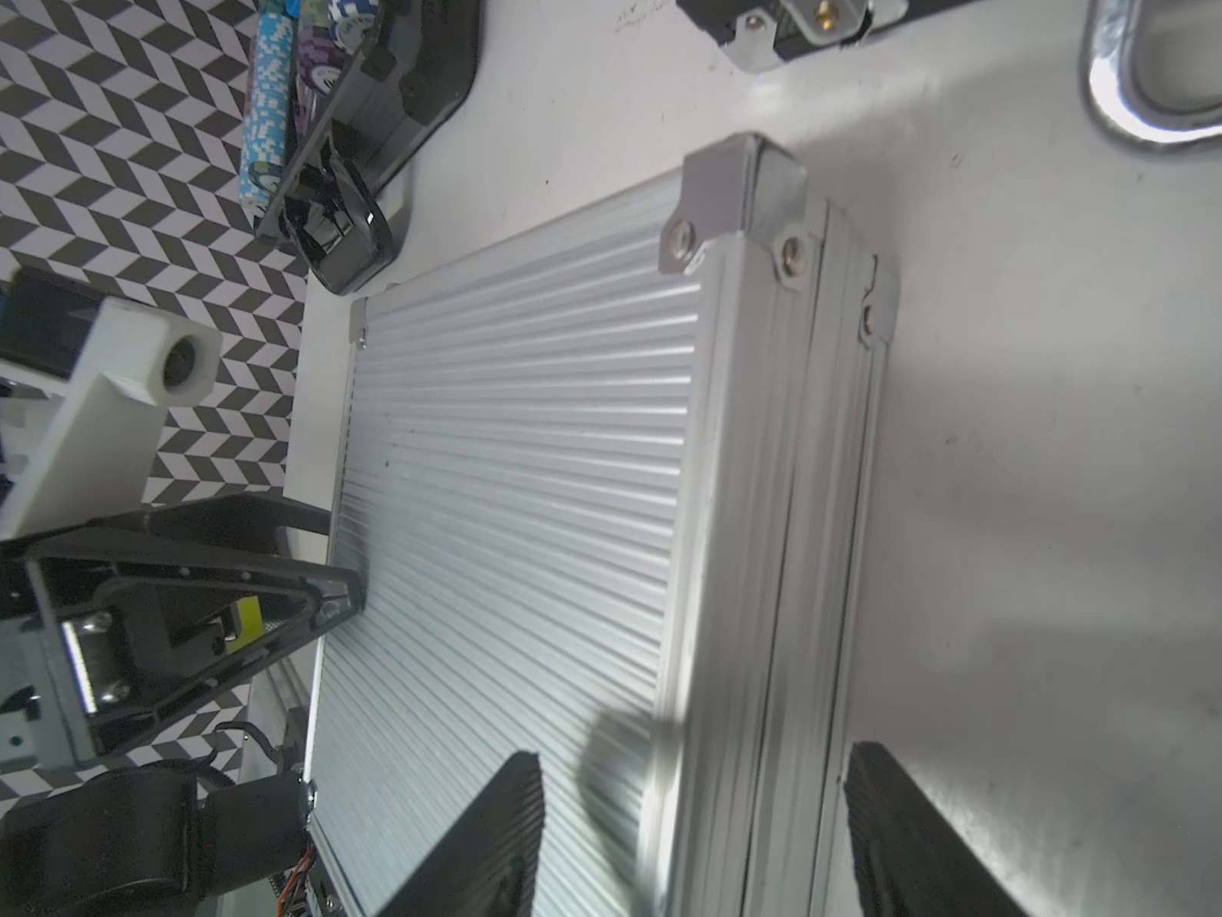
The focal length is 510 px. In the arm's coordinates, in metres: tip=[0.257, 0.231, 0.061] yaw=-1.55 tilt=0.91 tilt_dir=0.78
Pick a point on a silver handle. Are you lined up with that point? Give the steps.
Silver handle: pixel (1203, 118)
Going straight down, the gripper lands at: (666, 769)
Offset right in the picture ~ 0.082 m
Offset up in the picture ~ 0.108 m
Picture right, in the arm's axes = (cos(yaw), sin(yaw)) = (cos(-1.55), sin(-1.55)) = (0.021, -1.000)
Picture up, in the arm's axes = (-sin(yaw), cos(yaw)) = (1.000, 0.021)
Move = offset right * picture right + offset up * picture up = 0.082 * (0.021, -1.000) + 0.108 * (1.000, 0.021) = (0.110, -0.080) m
New position = tip + move = (0.257, 0.231) + (0.110, -0.080) = (0.367, 0.151) m
Distance to move = sqrt(0.110**2 + (-0.080)**2) = 0.136 m
Lined up (within 0.02 m)? 0.136 >= 0.02, so no
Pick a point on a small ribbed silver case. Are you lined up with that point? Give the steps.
Small ribbed silver case: pixel (526, 490)
Going straight down, the gripper lands at: (666, 769)
Offset right in the picture ~ -0.042 m
Offset up in the picture ~ 0.050 m
Picture right, in the arm's axes = (cos(yaw), sin(yaw)) = (cos(-1.55), sin(-1.55)) = (0.021, -1.000)
Picture up, in the arm's axes = (-sin(yaw), cos(yaw)) = (1.000, 0.021)
Move = offset right * picture right + offset up * picture up = -0.042 * (0.021, -1.000) + 0.050 * (1.000, 0.021) = (0.049, 0.043) m
New position = tip + move = (0.257, 0.231) + (0.049, 0.043) = (0.306, 0.274) m
Distance to move = sqrt(0.049**2 + 0.043**2) = 0.065 m
Lined up (within 0.02 m)? 0.065 >= 0.02, so no
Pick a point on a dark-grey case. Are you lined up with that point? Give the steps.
Dark-grey case: pixel (399, 94)
Going straight down, the gripper lands at: (666, 769)
Offset right in the picture ~ -0.226 m
Offset up in the picture ~ 0.287 m
Picture right, in the arm's axes = (cos(yaw), sin(yaw)) = (cos(-1.55), sin(-1.55)) = (0.021, -1.000)
Picture up, in the arm's axes = (-sin(yaw), cos(yaw)) = (1.000, 0.021)
Move = offset right * picture right + offset up * picture up = -0.226 * (0.021, -1.000) + 0.287 * (1.000, 0.021) = (0.282, 0.232) m
New position = tip + move = (0.257, 0.231) + (0.282, 0.232) = (0.539, 0.463) m
Distance to move = sqrt(0.282**2 + 0.232**2) = 0.365 m
Lined up (within 0.02 m)? 0.365 >= 0.02, so no
